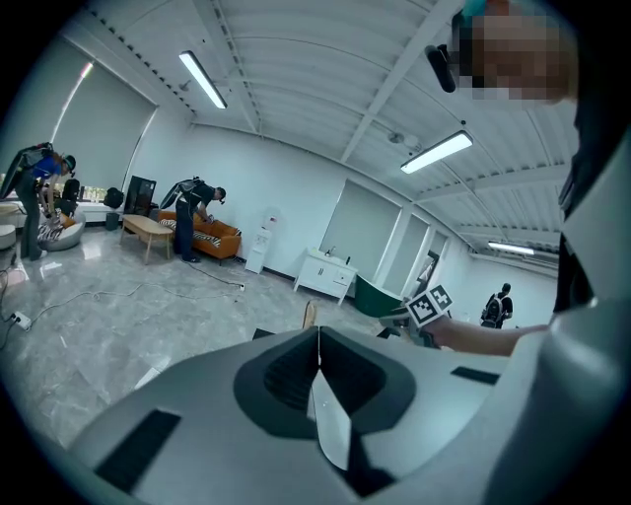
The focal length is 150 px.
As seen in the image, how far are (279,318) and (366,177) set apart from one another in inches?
125.28

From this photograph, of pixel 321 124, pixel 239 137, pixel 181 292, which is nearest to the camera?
pixel 181 292

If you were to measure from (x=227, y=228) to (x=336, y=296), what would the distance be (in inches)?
100.31

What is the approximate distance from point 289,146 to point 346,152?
1.267m

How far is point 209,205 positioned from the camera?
2.739 meters

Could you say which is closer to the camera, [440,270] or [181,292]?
[181,292]

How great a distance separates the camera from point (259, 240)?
2658 millimetres

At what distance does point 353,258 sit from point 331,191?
1538 mm

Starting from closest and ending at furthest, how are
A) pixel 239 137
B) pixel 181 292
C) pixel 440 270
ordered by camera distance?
pixel 181 292 → pixel 239 137 → pixel 440 270

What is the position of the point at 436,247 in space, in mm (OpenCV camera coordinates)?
(3262, -189, 3390)

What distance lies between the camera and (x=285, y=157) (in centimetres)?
275.4

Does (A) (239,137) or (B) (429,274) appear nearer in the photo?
(A) (239,137)

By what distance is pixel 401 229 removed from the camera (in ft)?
10.539

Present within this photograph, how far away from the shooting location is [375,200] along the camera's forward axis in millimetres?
3106

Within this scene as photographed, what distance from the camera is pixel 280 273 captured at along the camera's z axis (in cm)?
311.4

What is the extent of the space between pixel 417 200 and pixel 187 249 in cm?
451.3

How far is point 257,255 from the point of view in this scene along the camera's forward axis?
8.856ft

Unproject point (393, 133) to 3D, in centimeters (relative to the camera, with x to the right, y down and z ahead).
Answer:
(89.9, -139.3, 132.1)

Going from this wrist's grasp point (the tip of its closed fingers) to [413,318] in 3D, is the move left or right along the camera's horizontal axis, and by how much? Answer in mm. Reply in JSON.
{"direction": "right", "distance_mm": 223}

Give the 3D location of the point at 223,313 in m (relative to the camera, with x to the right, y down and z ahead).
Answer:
(-0.994, 0.636, 1.386)

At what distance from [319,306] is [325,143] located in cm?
307.4

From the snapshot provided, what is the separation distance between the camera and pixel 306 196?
292.9 centimetres

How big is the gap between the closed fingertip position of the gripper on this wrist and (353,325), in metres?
2.435

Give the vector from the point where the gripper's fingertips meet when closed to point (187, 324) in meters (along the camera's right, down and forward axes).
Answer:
(-1.145, 0.578, 0.893)

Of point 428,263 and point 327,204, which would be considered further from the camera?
point 428,263

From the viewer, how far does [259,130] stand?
241.1cm

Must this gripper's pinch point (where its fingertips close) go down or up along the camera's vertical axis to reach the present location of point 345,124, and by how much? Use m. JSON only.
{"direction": "up", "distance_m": 2.041}
